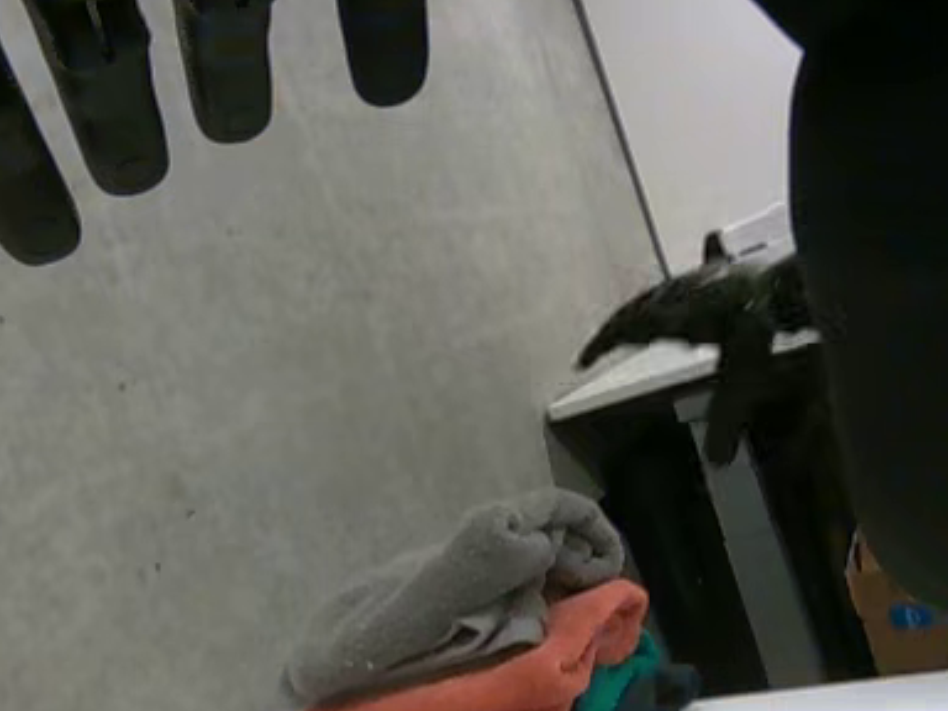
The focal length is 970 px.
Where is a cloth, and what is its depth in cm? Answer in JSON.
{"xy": [453, 603], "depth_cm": 57.6}
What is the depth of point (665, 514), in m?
1.91
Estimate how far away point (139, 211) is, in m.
1.02
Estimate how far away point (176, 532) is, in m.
0.96
